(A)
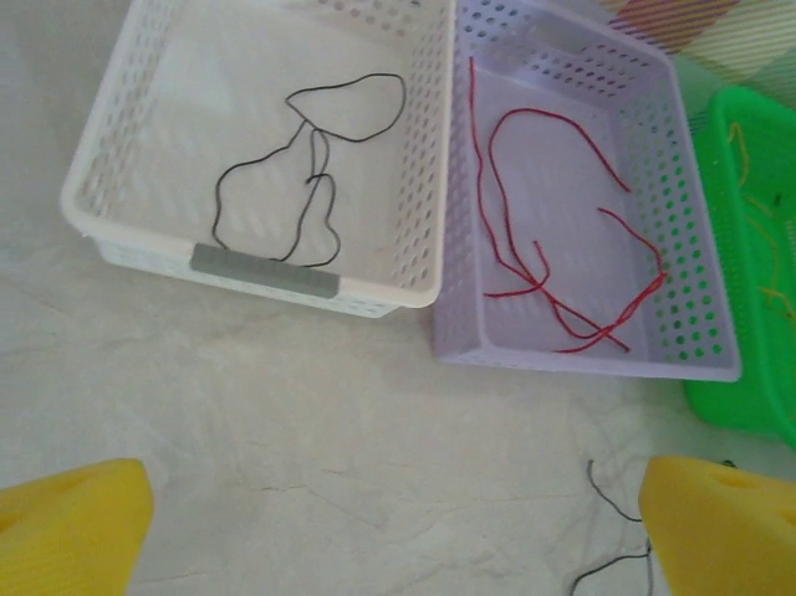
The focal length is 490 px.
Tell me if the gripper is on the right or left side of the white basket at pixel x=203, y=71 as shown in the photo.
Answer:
right
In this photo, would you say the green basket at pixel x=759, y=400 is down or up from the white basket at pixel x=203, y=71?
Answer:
down
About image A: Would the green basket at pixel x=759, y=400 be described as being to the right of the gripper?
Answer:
yes
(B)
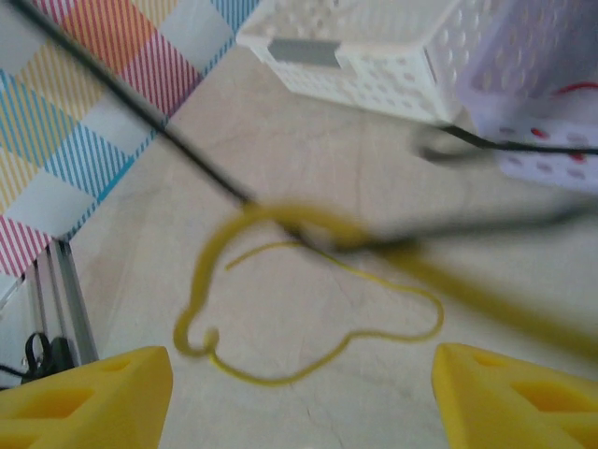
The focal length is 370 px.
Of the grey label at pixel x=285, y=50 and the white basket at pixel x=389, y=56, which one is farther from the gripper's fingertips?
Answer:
grey label
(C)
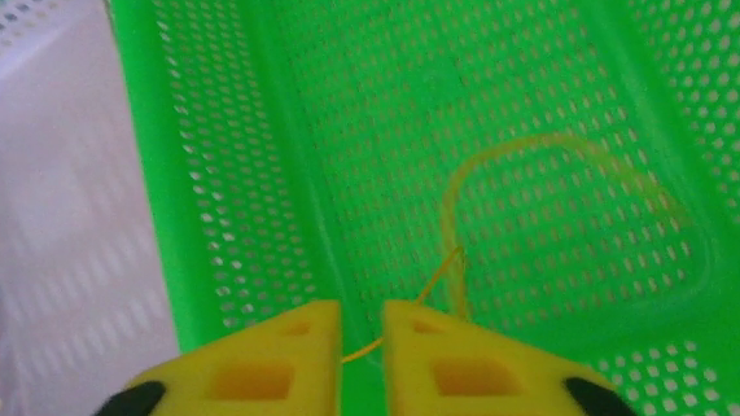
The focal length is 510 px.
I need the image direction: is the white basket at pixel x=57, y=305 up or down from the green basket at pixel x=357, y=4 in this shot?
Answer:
down
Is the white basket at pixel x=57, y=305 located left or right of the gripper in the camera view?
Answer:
left
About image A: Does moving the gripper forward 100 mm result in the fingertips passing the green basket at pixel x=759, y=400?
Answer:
no
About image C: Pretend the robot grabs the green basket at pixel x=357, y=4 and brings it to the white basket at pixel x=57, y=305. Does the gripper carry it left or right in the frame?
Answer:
left
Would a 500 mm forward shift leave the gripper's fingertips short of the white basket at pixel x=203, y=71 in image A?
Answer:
no
